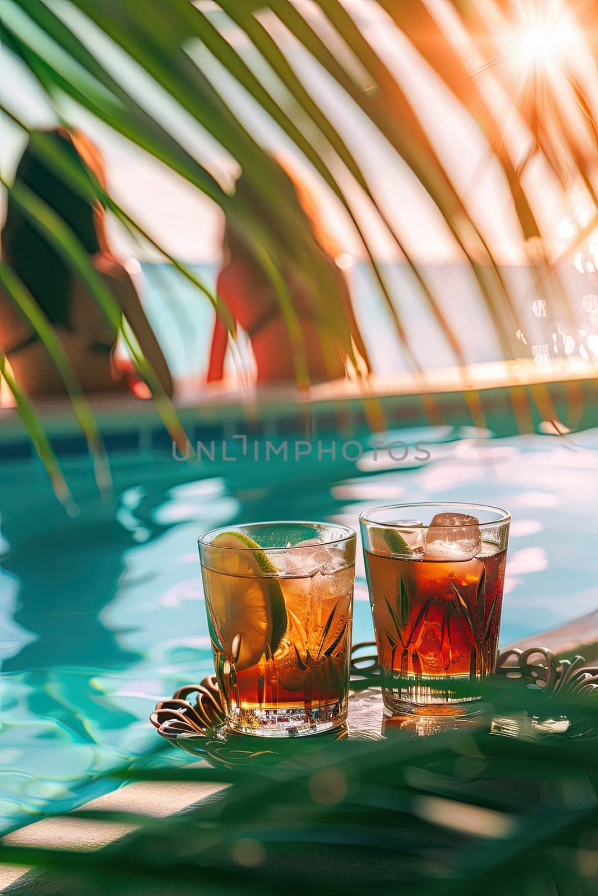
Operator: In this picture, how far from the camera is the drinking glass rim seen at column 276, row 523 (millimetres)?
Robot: roughly 700 millimetres
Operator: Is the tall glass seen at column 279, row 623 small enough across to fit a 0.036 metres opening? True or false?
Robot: false
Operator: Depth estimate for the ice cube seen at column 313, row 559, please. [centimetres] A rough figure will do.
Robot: roughly 64 centimetres
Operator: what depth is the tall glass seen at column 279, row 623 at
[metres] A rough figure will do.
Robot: roughly 0.65 metres
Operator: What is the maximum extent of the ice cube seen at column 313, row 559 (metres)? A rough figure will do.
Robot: roughly 0.03 metres
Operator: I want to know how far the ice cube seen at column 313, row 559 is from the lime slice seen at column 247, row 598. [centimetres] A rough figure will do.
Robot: roughly 4 centimetres
